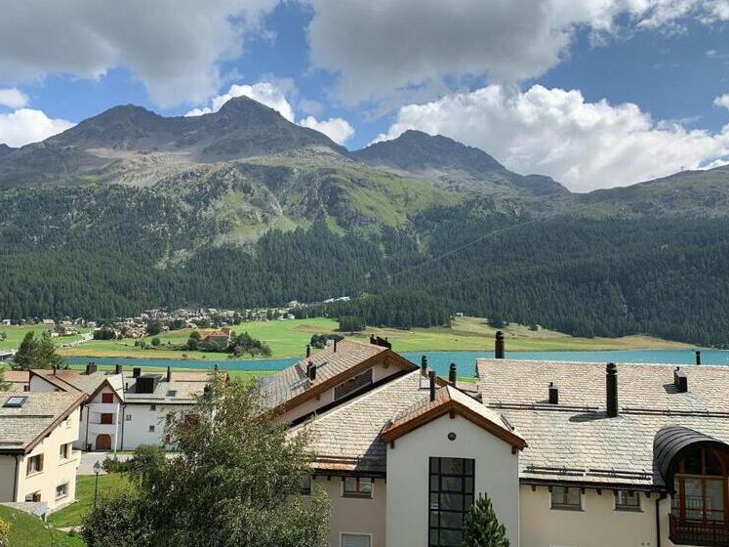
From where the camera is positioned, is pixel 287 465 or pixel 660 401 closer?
pixel 287 465

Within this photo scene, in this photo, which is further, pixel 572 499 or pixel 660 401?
pixel 660 401

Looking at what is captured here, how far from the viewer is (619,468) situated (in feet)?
69.7

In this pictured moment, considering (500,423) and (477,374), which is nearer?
(500,423)

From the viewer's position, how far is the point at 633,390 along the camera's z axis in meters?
27.0

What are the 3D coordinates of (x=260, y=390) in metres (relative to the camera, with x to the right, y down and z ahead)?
(-3.56, 3.99, 19.52)

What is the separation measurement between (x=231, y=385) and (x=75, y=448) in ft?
174

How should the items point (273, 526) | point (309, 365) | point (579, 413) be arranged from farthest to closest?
point (309, 365)
point (579, 413)
point (273, 526)

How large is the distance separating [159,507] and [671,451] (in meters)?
17.3

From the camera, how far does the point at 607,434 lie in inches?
908

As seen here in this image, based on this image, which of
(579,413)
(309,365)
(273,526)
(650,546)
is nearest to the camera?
(273,526)

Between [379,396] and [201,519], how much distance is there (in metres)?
11.5

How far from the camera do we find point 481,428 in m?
20.8

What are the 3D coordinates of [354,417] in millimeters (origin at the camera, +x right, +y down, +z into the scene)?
(-423, 6183, 24585)

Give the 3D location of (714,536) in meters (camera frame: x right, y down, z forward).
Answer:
(12.21, 9.19, 20.23)

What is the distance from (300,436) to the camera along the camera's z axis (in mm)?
18682

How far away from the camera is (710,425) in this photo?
23.5 meters

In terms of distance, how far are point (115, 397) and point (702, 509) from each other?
196 ft

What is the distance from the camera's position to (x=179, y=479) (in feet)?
53.8

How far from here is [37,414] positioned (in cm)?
3684

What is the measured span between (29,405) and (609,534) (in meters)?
35.6

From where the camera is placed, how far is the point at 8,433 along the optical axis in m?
33.7

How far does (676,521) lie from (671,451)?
2508mm
